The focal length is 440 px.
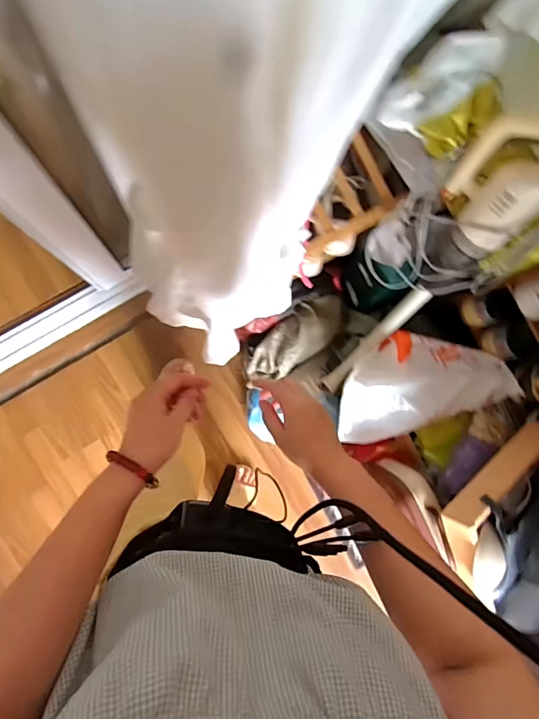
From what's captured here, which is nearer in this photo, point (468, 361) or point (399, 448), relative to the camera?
point (468, 361)

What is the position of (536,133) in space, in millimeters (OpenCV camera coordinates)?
(373, -315, 615)

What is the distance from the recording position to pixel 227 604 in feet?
1.125

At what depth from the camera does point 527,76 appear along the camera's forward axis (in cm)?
78.1

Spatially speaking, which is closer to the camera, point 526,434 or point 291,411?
point 291,411

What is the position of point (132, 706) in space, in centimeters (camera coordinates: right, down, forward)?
(-7.8, 19.7, 25.0)

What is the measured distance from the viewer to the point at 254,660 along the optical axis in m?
0.298

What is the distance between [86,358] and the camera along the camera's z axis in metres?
1.379

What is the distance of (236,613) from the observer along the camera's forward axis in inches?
13.27

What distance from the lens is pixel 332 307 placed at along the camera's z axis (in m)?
1.126

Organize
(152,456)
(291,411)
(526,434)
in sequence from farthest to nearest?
(526,434)
(291,411)
(152,456)

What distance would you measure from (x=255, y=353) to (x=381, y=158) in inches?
22.31

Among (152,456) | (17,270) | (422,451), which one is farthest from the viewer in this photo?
(17,270)

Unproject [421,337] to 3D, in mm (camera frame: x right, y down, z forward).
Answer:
(352, -50, 1021)

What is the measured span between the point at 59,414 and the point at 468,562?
117.6 centimetres

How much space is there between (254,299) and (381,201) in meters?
0.310

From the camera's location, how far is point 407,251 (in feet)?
2.774

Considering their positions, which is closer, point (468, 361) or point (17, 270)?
point (468, 361)

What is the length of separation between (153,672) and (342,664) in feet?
0.431

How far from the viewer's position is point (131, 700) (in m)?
0.254

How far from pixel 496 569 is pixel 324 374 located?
71.0 centimetres

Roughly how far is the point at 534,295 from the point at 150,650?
856mm

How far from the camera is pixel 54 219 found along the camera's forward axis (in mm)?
780
